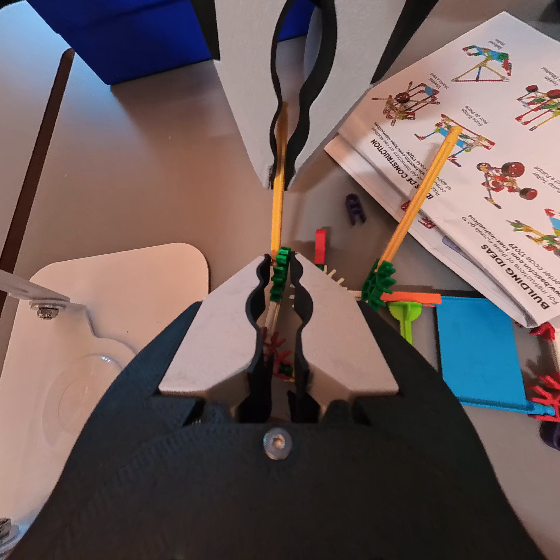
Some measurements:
(1) Compared to the point at (x=407, y=367), how much farther from the lens is the point at (x=6, y=240)?
(1) 0.341 m
(2) 0.734 m
(3) 0.158 m
Solution: 3
(2) For this image, determine the depth of the point at (x=473, y=122).
(1) 0.301 m
(2) 0.158 m
Solution: 2
(3) For this image, is the camera closer to the point at (x=515, y=432) or not, when compared with the point at (x=50, y=183)?
(1) Yes
(2) No
Solution: 1
(4) Any idea how far the point at (x=515, y=432) is from the point at (x=6, y=240)?
(1) 0.279 m
(2) 0.422 m
Solution: 2
